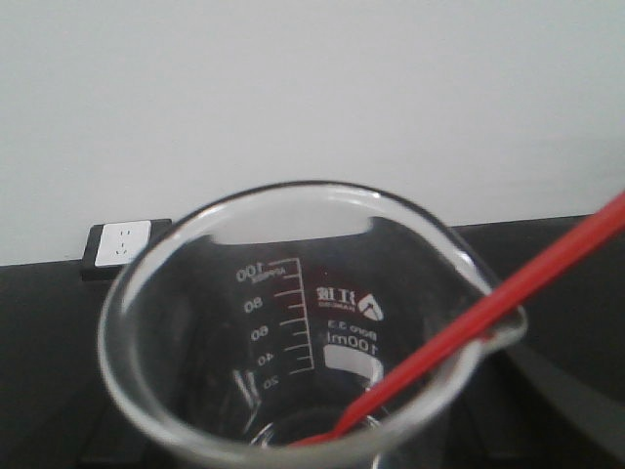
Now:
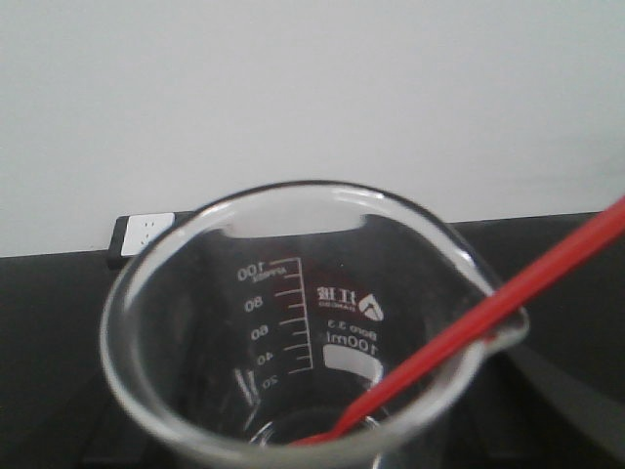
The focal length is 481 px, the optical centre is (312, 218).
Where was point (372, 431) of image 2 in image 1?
on the gripper
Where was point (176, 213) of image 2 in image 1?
[152, 221]
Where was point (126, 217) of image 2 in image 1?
[101, 225]
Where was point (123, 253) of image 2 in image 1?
[97, 263]
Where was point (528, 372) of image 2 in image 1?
on the gripper
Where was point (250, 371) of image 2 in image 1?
moved
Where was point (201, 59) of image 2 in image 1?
[177, 61]
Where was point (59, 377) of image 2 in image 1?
[25, 397]
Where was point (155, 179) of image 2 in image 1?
[131, 186]
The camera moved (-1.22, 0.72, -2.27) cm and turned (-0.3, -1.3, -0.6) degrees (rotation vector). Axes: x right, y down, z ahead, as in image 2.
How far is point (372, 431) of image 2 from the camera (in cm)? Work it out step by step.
In image 1: it moves with the camera, so can't triangulate
Depth ≈ 7.5 cm
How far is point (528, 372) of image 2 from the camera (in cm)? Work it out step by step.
In image 1: it moves with the camera, so can't triangulate
Depth ≈ 8.6 cm
